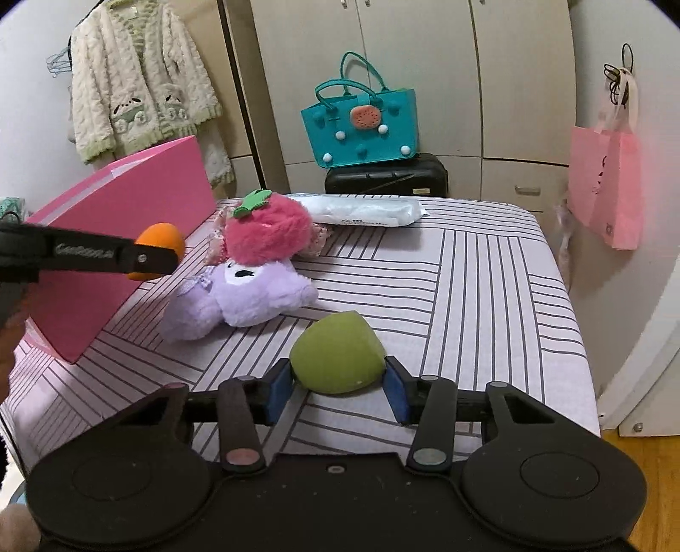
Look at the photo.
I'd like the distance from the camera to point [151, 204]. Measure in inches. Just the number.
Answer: 11.3
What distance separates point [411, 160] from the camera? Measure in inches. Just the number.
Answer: 33.4
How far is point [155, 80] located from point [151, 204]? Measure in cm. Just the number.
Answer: 94.6
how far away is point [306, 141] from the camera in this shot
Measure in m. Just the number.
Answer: 1.025
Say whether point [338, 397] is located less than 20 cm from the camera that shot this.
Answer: yep
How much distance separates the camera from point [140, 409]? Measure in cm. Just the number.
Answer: 7.0
